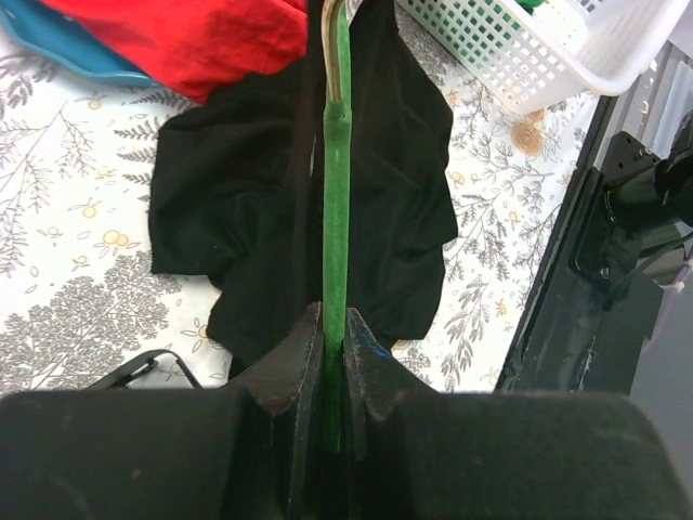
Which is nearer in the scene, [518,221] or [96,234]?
[96,234]

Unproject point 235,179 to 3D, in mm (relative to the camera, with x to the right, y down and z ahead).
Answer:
(-78, -64, 321)

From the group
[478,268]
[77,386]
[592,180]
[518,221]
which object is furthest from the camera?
[592,180]

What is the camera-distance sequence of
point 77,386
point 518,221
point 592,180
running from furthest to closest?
point 592,180, point 518,221, point 77,386

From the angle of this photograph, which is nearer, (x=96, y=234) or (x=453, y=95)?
(x=96, y=234)

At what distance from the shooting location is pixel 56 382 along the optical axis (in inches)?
10.73

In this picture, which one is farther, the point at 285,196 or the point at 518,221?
the point at 518,221

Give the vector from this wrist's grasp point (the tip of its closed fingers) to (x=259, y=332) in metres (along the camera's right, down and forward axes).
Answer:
(-0.049, 0.026, 0.125)

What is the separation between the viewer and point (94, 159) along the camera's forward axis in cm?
31.4

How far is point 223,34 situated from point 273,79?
0.160 ft

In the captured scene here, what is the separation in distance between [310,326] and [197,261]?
0.202 metres

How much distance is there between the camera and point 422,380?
8.1 centimetres

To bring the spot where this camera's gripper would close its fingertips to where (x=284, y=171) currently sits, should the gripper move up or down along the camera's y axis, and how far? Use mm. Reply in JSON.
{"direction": "up", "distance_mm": 88}

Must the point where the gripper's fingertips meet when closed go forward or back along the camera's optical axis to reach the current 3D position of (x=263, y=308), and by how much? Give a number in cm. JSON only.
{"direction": "forward", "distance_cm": 12.6}

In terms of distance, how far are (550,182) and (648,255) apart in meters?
0.136

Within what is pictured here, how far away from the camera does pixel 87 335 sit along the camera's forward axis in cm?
28.4

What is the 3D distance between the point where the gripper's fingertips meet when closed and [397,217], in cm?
19.6

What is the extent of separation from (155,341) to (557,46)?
0.382 meters

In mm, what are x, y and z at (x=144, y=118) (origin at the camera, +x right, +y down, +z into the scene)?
(-153, -115, 333)

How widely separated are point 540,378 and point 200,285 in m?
0.305

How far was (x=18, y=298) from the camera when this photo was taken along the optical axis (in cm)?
27.8

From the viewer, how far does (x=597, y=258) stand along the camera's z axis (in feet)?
1.405

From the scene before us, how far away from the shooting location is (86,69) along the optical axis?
31.1cm

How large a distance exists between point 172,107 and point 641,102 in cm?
54.8

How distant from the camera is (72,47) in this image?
1.041 feet

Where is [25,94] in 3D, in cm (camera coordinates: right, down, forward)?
(-23.2, -12.5, 31.1)

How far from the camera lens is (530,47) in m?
0.355
